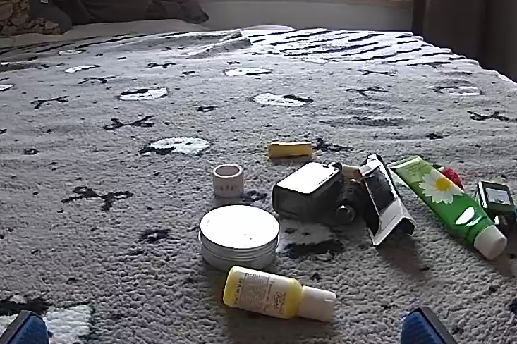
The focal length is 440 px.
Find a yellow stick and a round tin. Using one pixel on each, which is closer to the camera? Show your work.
Yellow stick: pixel (289, 150), depth: about 55.1 cm
Round tin: pixel (238, 236), depth: about 36.0 cm
Compare the depths: 36.0 < 55.1
Closer: round tin
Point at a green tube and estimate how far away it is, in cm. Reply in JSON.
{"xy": [450, 204], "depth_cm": 40.5}
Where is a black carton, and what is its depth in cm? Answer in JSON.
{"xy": [384, 199], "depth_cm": 40.5}
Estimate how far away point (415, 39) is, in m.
1.308
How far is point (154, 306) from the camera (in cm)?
32.7
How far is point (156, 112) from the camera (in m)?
0.711
